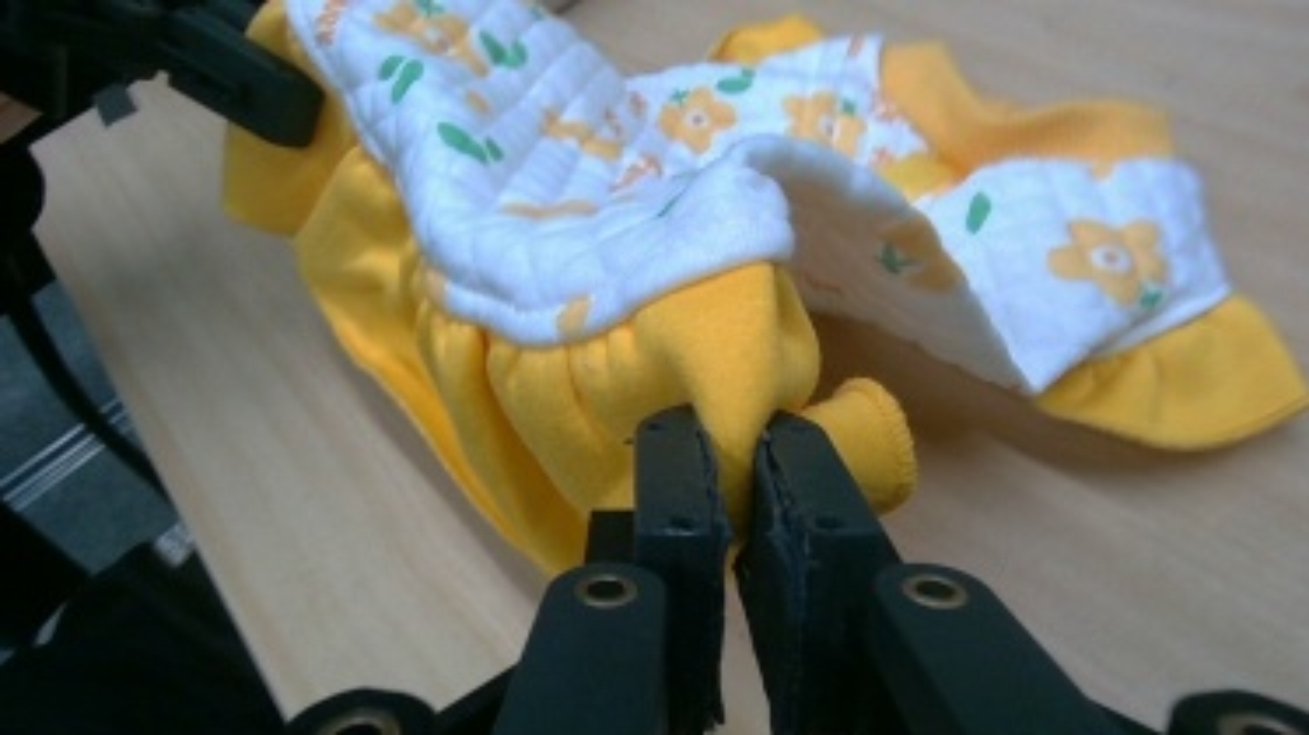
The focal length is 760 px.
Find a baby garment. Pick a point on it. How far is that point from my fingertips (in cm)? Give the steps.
Where the fingertips would meet: pixel (716, 463), depth ≈ 11.2 cm
Baby garment: pixel (579, 229), depth ≈ 15.4 cm
Forward = object depth - fingertip depth = 15.4 - 11.2 = 4.2 cm
Right of the fingertips ≈ -2.5 cm
Down from the fingertips ≈ -4.5 cm
Straight-line distance = √(forward² + right² + down²) = √(4.2² + (-2.5)² + (-4.5)²) = 6.6 cm
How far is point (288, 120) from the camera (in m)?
0.216
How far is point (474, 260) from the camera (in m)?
0.156
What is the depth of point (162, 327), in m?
0.317
